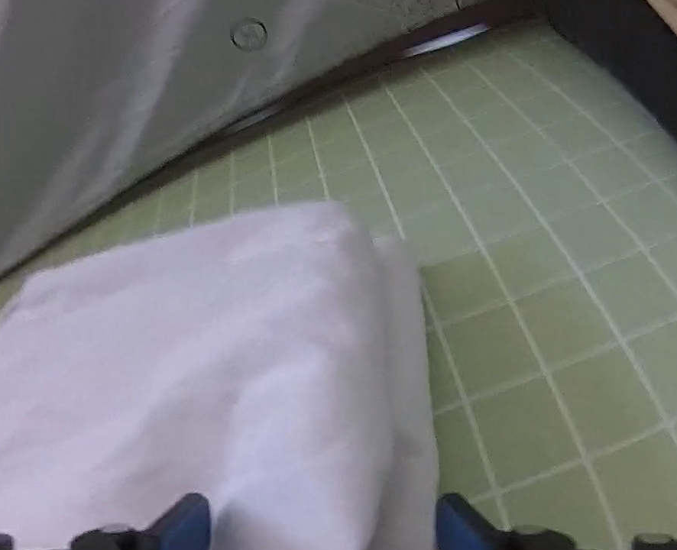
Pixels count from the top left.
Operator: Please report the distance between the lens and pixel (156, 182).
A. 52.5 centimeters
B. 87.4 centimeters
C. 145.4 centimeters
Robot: A.
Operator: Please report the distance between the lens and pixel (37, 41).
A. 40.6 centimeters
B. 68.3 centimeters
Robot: A.
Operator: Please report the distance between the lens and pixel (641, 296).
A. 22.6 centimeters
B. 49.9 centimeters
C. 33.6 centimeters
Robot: A.
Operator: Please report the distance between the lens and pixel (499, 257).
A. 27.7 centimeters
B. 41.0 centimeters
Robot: A.
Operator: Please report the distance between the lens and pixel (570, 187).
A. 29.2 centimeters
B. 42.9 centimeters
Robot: A.
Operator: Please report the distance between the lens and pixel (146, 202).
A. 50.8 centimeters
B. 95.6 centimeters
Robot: A.
